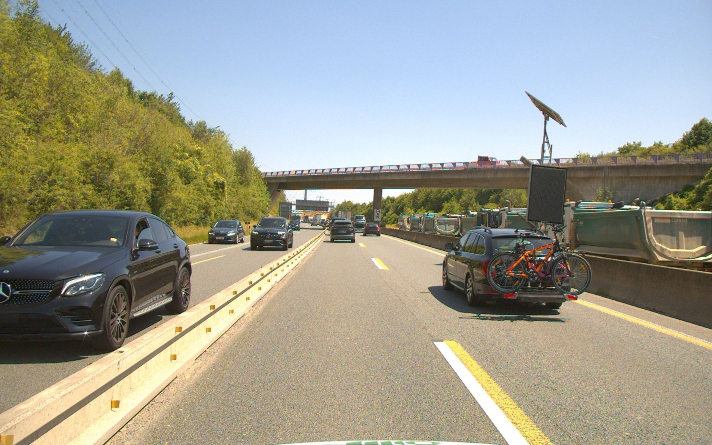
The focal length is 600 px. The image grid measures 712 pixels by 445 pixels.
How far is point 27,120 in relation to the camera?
95.7 ft

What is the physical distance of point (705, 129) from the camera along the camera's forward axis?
76.9m

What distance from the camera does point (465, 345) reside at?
756cm

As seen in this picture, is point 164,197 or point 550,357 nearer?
point 550,357

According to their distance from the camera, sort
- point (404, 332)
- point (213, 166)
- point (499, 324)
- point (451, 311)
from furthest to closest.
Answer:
point (213, 166), point (451, 311), point (499, 324), point (404, 332)

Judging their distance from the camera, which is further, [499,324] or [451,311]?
[451,311]

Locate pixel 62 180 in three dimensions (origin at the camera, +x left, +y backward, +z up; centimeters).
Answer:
(1330, -2660, 164)

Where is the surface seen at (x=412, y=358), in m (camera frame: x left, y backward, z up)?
(-0.58, -6.87, -1.52)

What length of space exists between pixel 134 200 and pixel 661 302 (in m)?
30.7

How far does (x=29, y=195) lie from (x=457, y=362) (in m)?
21.0

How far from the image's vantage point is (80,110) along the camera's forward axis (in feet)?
134

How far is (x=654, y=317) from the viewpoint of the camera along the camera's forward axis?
10.1 m

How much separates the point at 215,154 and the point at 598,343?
6642 cm

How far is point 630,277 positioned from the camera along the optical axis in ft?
42.7

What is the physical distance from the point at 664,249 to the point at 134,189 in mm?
27966

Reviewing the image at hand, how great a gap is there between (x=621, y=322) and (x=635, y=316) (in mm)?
787

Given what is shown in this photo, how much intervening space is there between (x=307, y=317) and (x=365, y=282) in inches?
224

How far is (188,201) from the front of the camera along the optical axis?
155ft

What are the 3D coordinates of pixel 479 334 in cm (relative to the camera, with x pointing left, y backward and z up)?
(-162, -829, -153)

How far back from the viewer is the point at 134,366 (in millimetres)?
4486

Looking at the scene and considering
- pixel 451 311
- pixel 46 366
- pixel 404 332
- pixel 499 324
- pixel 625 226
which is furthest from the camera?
pixel 625 226

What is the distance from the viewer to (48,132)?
31417mm

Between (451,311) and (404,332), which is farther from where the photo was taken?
(451,311)
